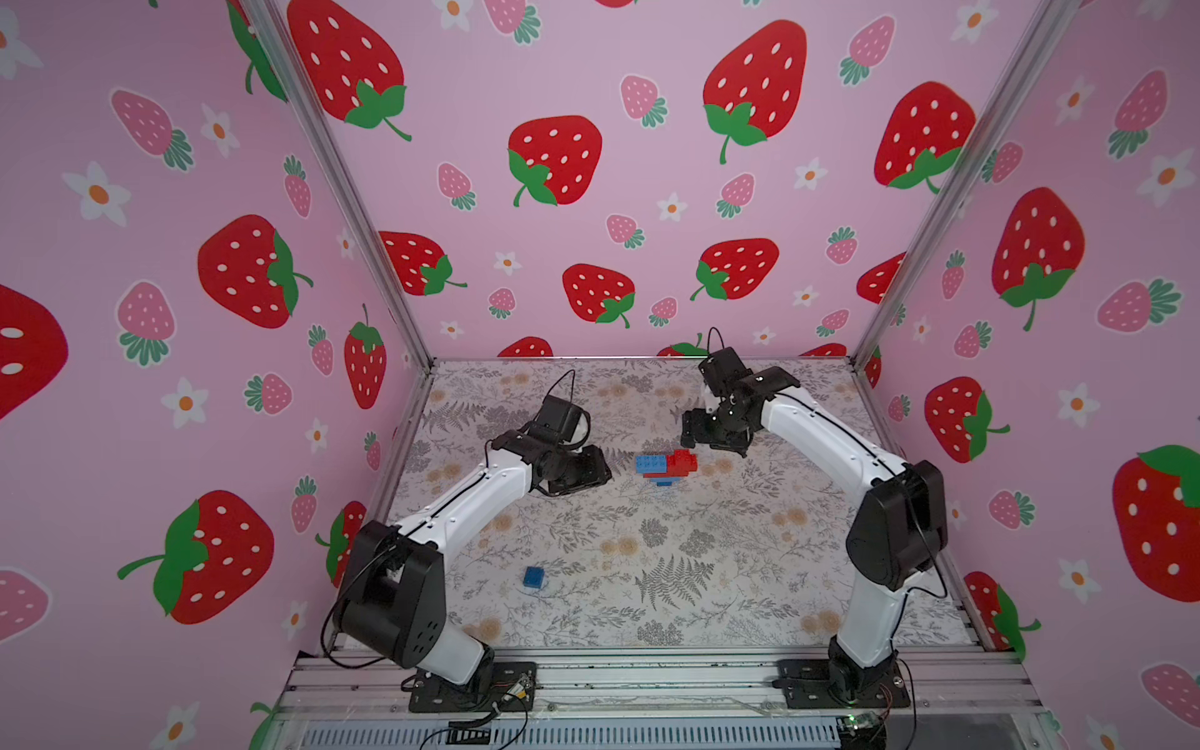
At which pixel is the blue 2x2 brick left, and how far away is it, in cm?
(534, 576), 85.8 cm
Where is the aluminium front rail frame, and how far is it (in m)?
(792, 698), 0.739 m
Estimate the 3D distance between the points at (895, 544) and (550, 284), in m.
0.880
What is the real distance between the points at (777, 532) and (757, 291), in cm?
56.4
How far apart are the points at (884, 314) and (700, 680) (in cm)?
93.6
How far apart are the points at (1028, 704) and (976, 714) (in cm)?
9.1
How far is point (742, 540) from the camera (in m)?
0.912
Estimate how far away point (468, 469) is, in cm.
102.1
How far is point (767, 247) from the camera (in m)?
1.024
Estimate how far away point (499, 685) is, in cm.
74.8
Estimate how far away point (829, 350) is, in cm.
125.8
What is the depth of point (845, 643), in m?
0.651
